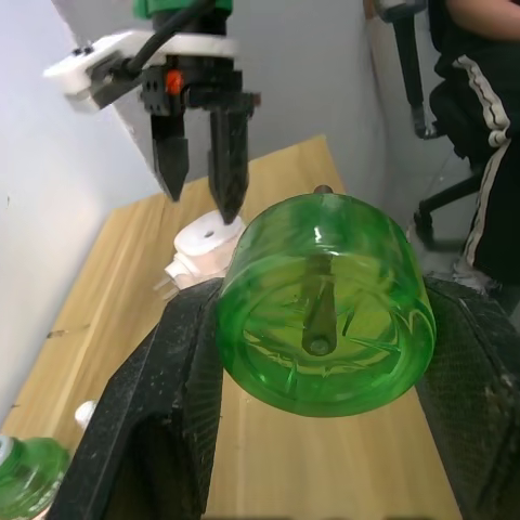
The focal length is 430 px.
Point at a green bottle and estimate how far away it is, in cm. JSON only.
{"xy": [326, 329], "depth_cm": 7.9}
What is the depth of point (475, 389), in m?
0.07
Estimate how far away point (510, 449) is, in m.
0.06
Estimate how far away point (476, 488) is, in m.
0.07
